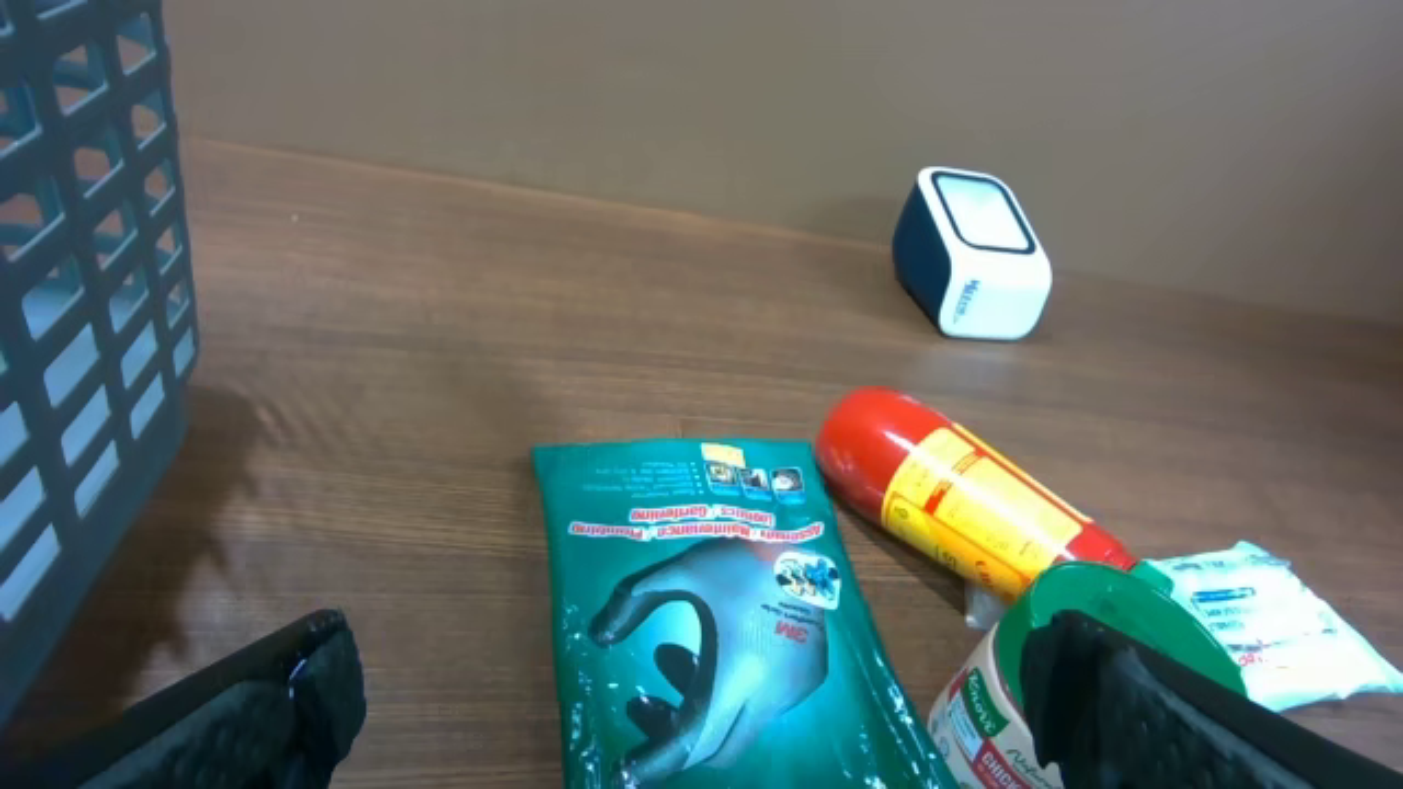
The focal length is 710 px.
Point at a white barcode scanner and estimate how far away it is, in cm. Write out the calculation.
Location: (967, 250)
Opposite edges: (893, 242), (1048, 268)
Apparent size = √((1048 − 893)² + (268 − 242)²) = 157 px
Real size ≈ 12.0 cm
Depth = focal length × real size / apparent size = 710 × 12.0 / 157 = 54.3 cm
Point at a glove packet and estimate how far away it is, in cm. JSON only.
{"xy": [728, 689], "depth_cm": 24.6}
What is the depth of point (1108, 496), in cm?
41.6
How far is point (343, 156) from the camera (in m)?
0.56
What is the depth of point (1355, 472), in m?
0.50
